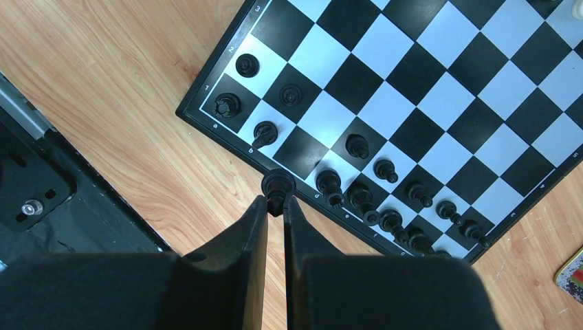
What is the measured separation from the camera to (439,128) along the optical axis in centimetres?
22.2

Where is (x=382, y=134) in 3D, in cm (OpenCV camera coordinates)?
(7.1, -2.2, 22.2)

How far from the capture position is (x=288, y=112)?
216 millimetres

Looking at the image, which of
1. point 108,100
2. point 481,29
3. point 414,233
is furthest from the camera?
point 414,233

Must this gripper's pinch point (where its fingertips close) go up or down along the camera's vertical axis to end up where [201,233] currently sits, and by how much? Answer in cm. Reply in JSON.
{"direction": "down", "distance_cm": 4.3}

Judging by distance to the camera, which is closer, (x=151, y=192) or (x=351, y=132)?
(x=351, y=132)

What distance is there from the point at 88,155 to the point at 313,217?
0.636 feet

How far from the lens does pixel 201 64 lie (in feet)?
0.722

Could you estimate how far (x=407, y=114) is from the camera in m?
0.218

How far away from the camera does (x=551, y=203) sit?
10.37 inches

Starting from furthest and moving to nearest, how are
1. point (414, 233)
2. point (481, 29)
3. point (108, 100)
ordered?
point (414, 233) → point (108, 100) → point (481, 29)

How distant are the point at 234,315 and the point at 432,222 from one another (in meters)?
0.231

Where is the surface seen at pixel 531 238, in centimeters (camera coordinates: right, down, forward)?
(22.8, 7.1, 27.4)

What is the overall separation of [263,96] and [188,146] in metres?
0.077

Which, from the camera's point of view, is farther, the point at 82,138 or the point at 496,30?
the point at 82,138

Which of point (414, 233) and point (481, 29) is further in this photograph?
point (414, 233)

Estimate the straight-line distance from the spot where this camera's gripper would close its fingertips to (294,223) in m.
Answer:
0.048

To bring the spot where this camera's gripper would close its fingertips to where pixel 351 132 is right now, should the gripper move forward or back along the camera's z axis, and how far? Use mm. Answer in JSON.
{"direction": "forward", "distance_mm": 72}

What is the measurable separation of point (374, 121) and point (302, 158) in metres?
0.060

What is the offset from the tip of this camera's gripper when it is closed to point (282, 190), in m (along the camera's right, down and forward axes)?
(0.003, -0.005, 0.013)

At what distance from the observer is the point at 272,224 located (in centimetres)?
10.3

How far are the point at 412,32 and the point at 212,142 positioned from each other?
0.167 meters

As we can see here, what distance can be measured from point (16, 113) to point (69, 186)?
0.216 feet

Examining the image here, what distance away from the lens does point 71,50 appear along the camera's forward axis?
214 millimetres

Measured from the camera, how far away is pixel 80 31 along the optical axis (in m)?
0.211

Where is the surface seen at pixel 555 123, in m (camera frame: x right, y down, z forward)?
(0.204, -0.030, 0.224)

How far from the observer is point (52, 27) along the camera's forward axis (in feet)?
0.687
